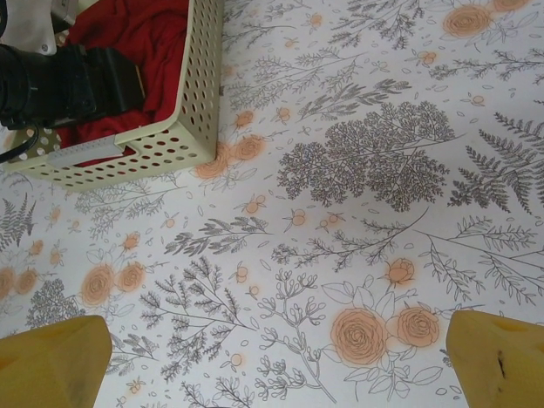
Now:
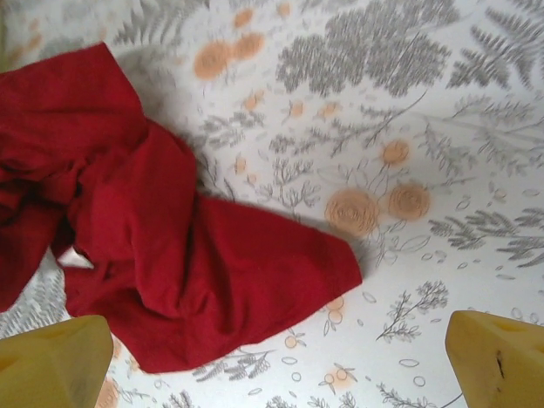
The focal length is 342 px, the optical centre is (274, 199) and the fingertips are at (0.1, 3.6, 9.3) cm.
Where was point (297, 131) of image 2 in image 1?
[300, 241]
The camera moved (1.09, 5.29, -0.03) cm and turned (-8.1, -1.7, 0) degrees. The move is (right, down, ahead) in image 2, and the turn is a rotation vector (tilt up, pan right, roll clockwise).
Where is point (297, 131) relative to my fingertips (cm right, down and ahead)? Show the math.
In image 1: (300, 241)
Lens distortion: small
Corrected for the turn = (300, 241) rotated by (8.1, 1.7, 0) degrees = (310, 192)
Shift in y = 192 - 131 = 61 px
Pixels from centre = 192 - 199 = -7 px
Depth = (focal length · move down - pixels from centre · move ahead) / shift = (342 · 5.29 - (-7) · (-0.03)) / 61 = (1809.18 - 0.21) / 61 = 1808.97 / 61 = 29.7 cm
Right of the camera = (x - centre x) · depth / focal length = (297 - 274) · 29.7 / 342 = 2.0 cm
Down from the camera = (y - centre y) · depth / focal length = (131 - 199) · 29.7 / 342 = -5.9 cm
Offset = (right, down, depth) - fingertips = (2.0, -5.9, 29.7) - (0.1, 3.6, 9.3) = (1.9, -9.5, 20.4) cm
Between the fingers? no
